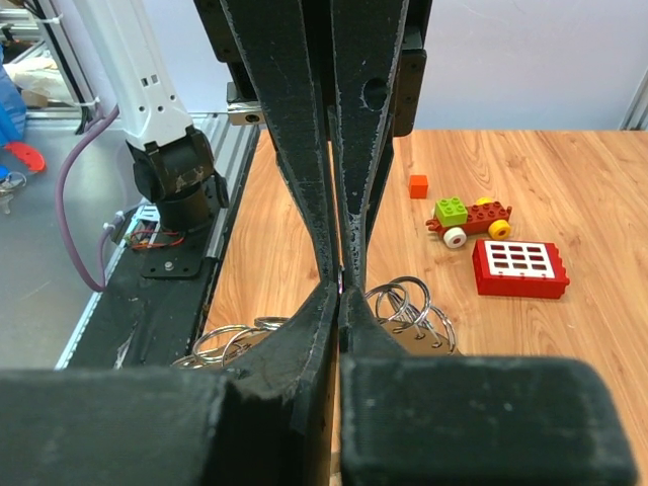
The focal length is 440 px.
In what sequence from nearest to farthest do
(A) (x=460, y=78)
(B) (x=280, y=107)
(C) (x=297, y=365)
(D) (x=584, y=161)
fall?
(C) (x=297, y=365) < (B) (x=280, y=107) < (D) (x=584, y=161) < (A) (x=460, y=78)

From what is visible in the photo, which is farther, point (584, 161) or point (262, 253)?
point (584, 161)

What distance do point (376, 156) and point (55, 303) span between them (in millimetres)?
517

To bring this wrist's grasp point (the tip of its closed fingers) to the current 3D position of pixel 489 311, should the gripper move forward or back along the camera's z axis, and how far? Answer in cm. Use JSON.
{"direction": "forward", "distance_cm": 33.7}

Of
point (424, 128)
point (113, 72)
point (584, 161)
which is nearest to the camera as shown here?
point (113, 72)

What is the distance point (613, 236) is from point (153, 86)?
1.961ft

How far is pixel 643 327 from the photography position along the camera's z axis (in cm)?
45.8

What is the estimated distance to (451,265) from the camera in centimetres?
53.9

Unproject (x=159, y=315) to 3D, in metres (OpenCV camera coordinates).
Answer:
(-0.184, 0.082, 0.505)

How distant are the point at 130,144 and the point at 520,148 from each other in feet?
1.97

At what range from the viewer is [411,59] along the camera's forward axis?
0.15m

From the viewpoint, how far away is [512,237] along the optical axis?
568 mm

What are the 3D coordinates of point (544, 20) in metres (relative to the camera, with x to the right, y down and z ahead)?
(0.364, -0.367, 0.683)

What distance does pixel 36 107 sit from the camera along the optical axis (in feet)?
2.86

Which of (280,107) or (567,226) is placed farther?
(567,226)

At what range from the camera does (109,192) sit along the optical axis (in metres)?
0.67

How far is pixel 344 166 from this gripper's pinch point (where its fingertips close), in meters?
0.04

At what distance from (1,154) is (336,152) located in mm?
828

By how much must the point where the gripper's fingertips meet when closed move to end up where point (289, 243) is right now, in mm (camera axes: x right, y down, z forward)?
(-51, -17, 433)

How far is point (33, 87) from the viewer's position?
0.86 m

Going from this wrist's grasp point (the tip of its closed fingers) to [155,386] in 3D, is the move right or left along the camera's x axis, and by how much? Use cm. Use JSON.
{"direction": "left", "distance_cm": 1.9}

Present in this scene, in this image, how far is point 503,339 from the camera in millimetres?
460

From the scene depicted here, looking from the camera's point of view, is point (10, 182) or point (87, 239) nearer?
point (87, 239)

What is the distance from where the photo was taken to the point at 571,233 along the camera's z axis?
0.57m

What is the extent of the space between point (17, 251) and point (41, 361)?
193mm

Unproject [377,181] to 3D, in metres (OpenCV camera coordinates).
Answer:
(0.022, -0.025, 0.180)

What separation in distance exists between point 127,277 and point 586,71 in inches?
31.94
